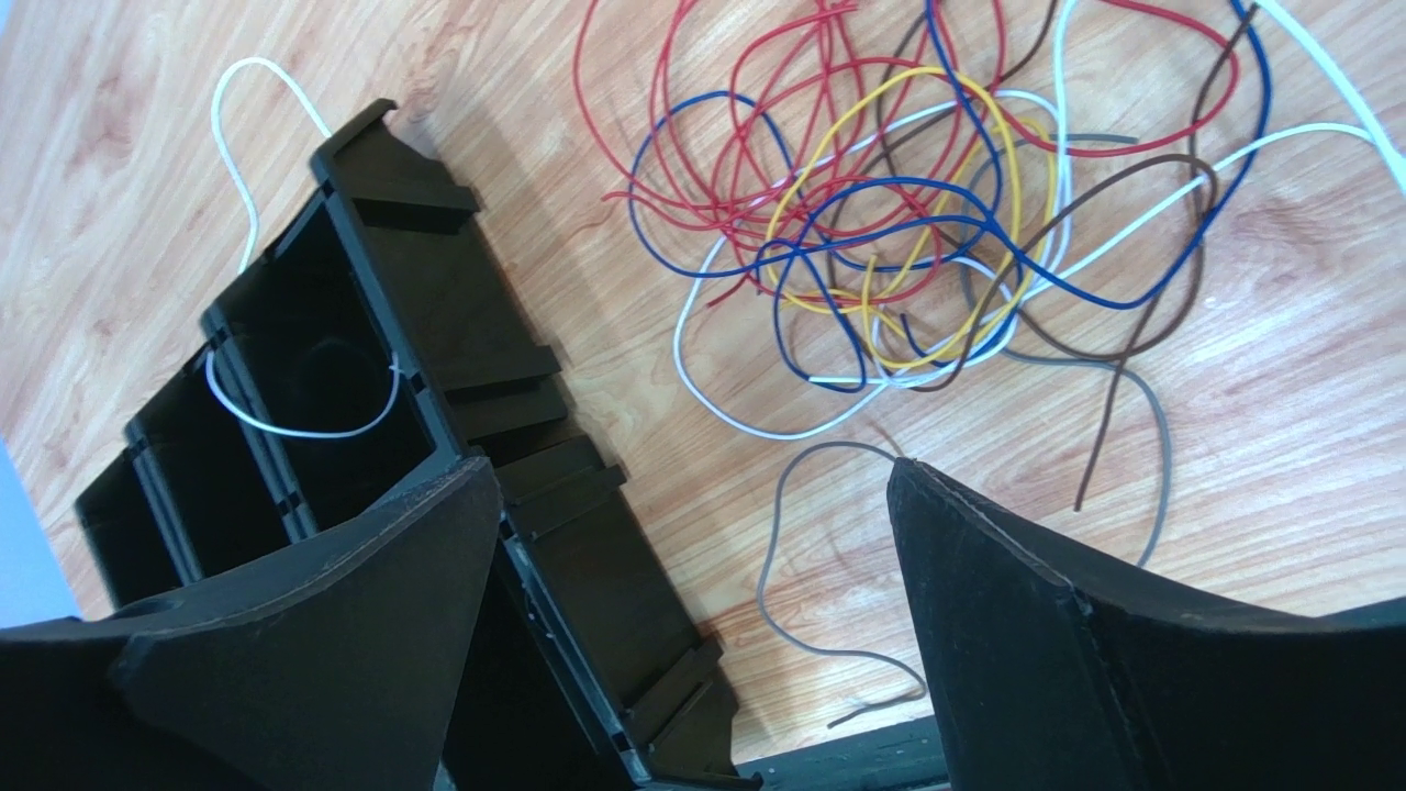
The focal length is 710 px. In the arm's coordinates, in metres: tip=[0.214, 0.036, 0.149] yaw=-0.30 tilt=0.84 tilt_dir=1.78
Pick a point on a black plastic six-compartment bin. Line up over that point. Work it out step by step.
Black plastic six-compartment bin: pixel (598, 704)
Going straight down, the gripper lands at: (872, 382)
Gap right in the image ≈ -0.077 m
Gap up in the image ≈ -0.114 m
Image right, in the arm's axes = (cos(yaw), sin(yaw)) = (cos(-0.30), sin(-0.30)) = (0.955, -0.296)
Image up, in the arm's axes = (-sin(yaw), cos(yaw)) = (0.296, 0.955)
Move = gap right × image right + gap up × image up = -0.077 × (0.955, -0.296) + (-0.114) × (0.296, 0.955) = (-0.107, -0.086) m
New position = tip + move = (0.214, 0.036) + (-0.107, -0.086) = (0.107, -0.050) m
Length of the move = √((-0.107)² + (-0.086)²) = 0.137 m
Lined up before the move (within 0.02 m)? 0.137 ≥ 0.02, so no
